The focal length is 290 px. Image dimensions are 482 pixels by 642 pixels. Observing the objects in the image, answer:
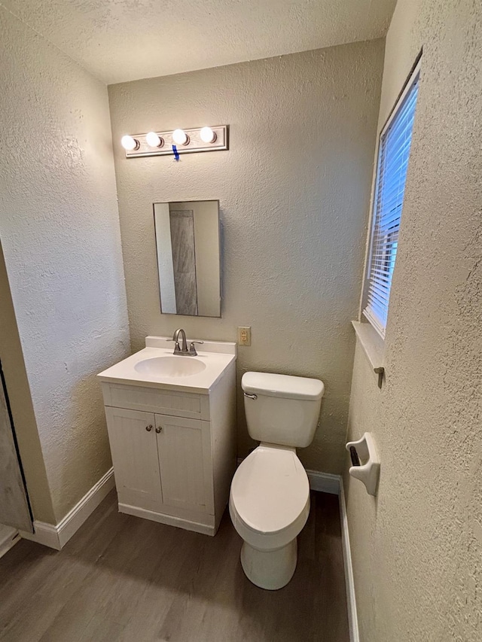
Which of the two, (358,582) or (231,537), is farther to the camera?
(231,537)

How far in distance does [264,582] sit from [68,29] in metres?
2.57

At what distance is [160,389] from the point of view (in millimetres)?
1435

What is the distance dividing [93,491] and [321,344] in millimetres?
1593

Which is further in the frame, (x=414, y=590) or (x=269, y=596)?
(x=269, y=596)

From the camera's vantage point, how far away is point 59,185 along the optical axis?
1.41 metres

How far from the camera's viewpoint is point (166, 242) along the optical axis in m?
1.75

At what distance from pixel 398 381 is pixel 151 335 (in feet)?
5.06

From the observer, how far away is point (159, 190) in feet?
5.65

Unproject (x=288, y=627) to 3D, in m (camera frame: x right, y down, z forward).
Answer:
(0.19, 1.25, 1.19)

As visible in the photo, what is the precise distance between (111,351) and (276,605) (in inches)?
59.9

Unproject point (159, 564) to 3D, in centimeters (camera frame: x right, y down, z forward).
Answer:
(-40, 119, 143)

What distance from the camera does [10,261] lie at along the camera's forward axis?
1200 mm

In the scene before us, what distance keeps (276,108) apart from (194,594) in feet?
7.66

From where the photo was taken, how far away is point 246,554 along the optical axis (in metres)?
1.37

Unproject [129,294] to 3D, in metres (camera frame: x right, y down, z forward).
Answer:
(-0.73, -0.17, 1.92)

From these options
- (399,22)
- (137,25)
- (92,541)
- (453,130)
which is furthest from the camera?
(92,541)

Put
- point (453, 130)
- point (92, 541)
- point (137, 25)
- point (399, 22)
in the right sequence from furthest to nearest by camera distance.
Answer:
point (92, 541)
point (137, 25)
point (399, 22)
point (453, 130)

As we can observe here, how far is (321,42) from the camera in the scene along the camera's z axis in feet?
4.41

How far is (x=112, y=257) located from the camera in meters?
1.78

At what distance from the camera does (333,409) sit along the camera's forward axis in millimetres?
1736

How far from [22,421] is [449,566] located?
1.63m

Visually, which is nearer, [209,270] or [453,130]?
[453,130]
